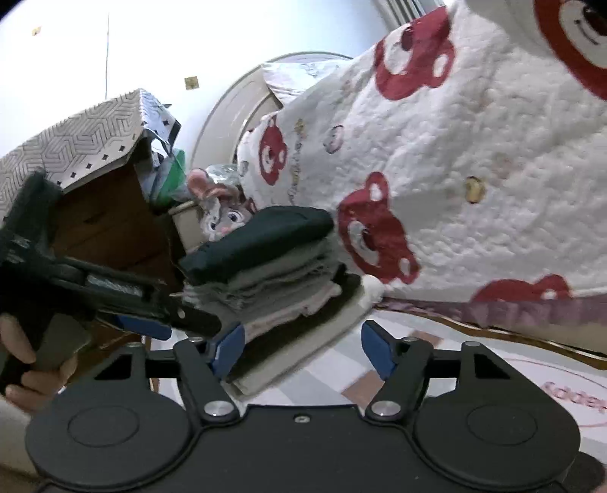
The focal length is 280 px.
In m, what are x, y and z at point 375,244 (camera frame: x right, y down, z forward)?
(0.159, -0.047, 0.599)

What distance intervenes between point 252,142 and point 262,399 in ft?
3.132

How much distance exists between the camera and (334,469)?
1.64 inches

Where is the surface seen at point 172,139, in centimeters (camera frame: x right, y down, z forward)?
(-36.6, -35.9, 68.6)

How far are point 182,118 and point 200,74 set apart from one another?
29.2 cm

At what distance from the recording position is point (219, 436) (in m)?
0.049

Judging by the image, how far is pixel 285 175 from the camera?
82.4 cm

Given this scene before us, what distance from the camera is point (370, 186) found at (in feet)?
1.802

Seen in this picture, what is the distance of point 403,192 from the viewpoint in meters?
0.478

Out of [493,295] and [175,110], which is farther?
[175,110]

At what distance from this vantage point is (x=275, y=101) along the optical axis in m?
1.315

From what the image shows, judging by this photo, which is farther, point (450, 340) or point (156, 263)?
point (156, 263)

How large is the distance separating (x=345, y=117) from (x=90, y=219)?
728 mm

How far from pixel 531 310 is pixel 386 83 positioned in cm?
47.3

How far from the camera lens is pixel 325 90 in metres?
0.592

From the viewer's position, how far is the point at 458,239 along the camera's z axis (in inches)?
16.61

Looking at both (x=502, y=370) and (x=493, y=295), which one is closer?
(x=502, y=370)
